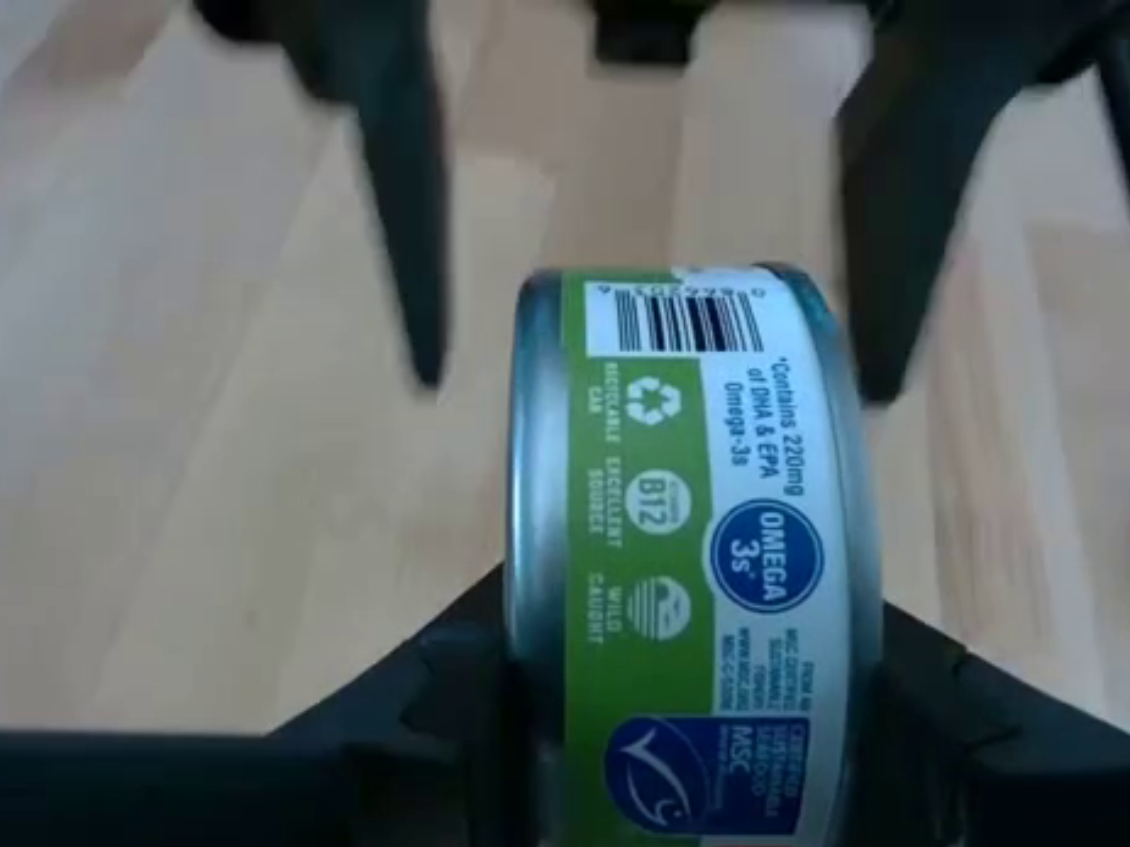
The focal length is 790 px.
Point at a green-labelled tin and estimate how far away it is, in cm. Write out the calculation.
Pixel: (691, 560)
Edges: (508, 572), (877, 572)
Apparent span = 877 - 508 = 369 px
True span ≈ 3.3 cm
Depth = focal length * true span / apparent span = 790 * 3.3 / 369 = 7.1 cm
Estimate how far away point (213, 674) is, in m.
0.216
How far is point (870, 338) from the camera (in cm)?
12.3
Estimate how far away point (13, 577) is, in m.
0.226
